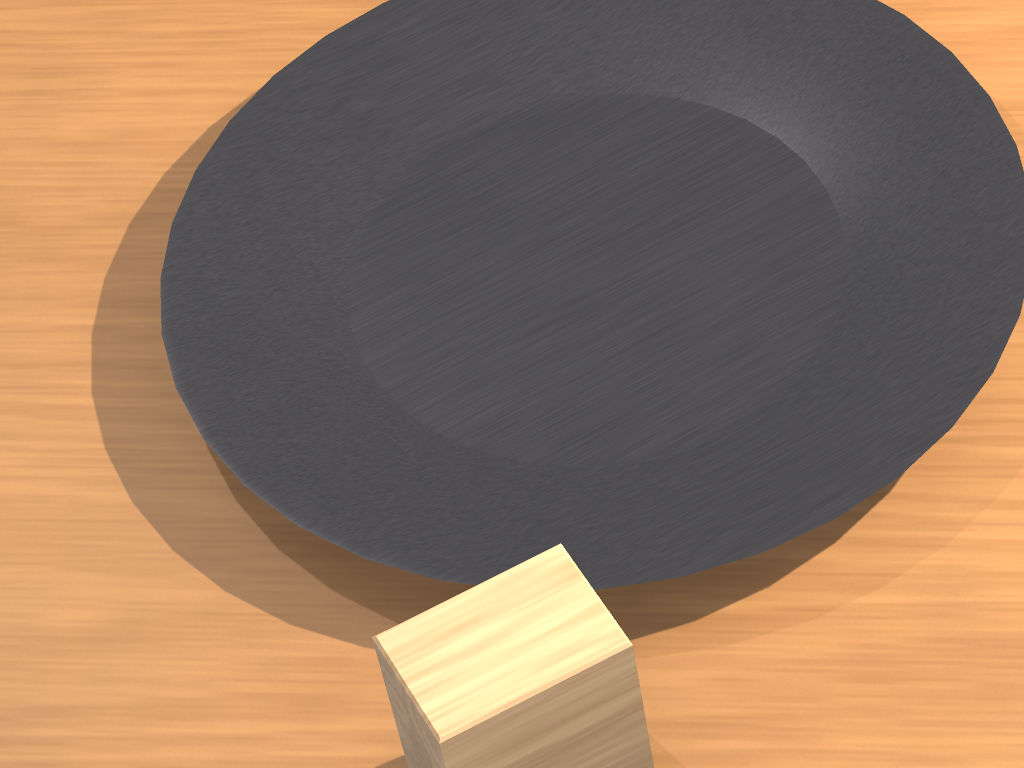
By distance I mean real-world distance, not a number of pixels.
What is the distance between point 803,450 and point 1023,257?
91 millimetres

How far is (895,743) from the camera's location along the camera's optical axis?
33.61 inches

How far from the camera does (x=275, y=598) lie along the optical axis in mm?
913

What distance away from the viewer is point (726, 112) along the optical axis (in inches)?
39.78

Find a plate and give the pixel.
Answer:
(594,278)

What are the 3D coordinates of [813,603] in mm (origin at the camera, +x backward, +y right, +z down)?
(-887, 83, 61)

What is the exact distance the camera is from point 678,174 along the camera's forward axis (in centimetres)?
99.5

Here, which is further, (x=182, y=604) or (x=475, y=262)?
(x=475, y=262)

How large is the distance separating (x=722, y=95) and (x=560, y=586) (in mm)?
243

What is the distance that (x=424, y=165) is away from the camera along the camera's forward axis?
3.322 ft

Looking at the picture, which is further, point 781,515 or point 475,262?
point 475,262

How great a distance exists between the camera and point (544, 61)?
1030 millimetres

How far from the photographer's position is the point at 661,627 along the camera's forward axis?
0.89 meters

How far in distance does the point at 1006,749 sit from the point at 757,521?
0.311 ft

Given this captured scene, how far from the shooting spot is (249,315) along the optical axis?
3.179 ft

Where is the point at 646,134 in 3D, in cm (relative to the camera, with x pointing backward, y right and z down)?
(-100.9, 4.2, -7.8)

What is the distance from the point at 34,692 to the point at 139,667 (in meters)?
0.03

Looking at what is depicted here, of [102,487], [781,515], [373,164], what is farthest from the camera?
[373,164]
